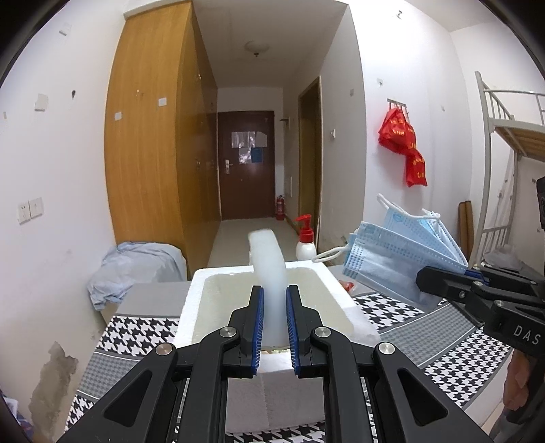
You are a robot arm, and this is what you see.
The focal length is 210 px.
Q: Checking: how far is the open white polystyrene foam box at (204,290) from the pale translucent foam strip at (269,269)?
[A] 0.10 m
[B] 0.27 m
[C] 0.14 m
[D] 0.19 m
A: [C]
Q: how far apart the point at (320,329) and the point at (226,110)
[A] 4.05 m
[B] 1.88 m
A: [A]
Q: distance from camera to the open white polystyrene foam box at (204,290)?
[A] 0.05 m
[B] 0.23 m
[C] 0.11 m
A: [B]
Q: Can you tell me which is farther away, the point at (226,110) or the pale translucent foam strip at (269,269)?
[A] the pale translucent foam strip at (269,269)
[B] the point at (226,110)
A: [B]
Q: Where along the depth axis is the point at (376,299), counting from the camera?
[A] 0.45 m
[B] 0.22 m
A: [A]
Q: How far is the point at (366,217) from where the picture was taken?
[A] 1.42 m
[B] 4.11 m
[C] 2.41 m
A: [A]
Q: How far is the point at (320,329) from where the picture was taken?
[A] 0.34 m
[B] 0.08 m
[C] 0.17 m
A: [B]
